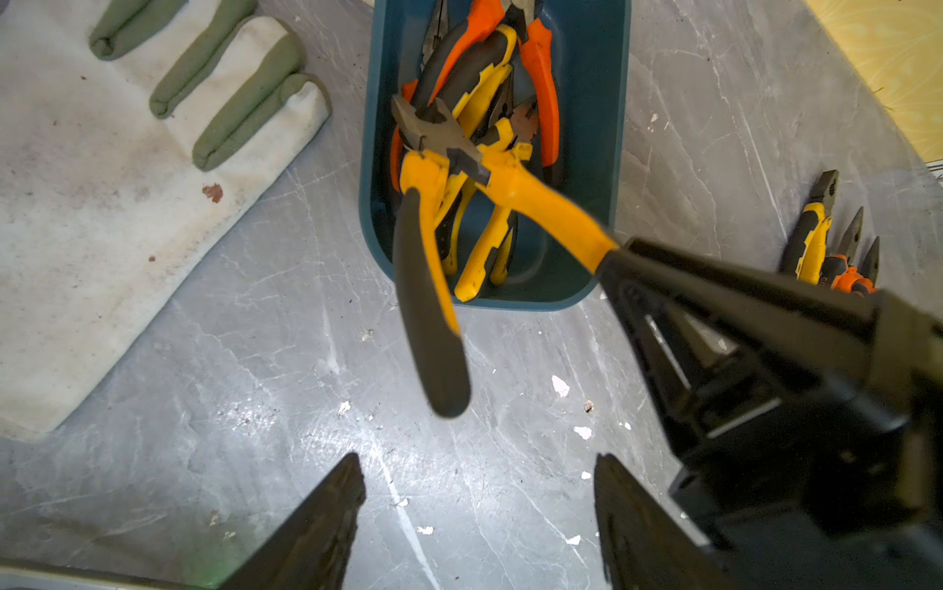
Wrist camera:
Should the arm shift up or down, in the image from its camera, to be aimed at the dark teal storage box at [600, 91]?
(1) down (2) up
2
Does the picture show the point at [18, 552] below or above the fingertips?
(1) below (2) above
1
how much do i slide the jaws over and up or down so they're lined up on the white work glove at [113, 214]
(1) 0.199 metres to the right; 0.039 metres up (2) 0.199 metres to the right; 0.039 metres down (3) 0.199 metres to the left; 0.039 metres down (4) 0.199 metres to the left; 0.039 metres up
4
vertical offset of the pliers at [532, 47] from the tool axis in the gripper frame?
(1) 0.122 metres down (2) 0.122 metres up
2
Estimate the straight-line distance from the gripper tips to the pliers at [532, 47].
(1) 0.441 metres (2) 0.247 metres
2
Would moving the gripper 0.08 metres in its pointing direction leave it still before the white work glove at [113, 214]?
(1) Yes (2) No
1
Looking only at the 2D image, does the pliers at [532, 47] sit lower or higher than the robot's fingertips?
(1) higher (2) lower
1
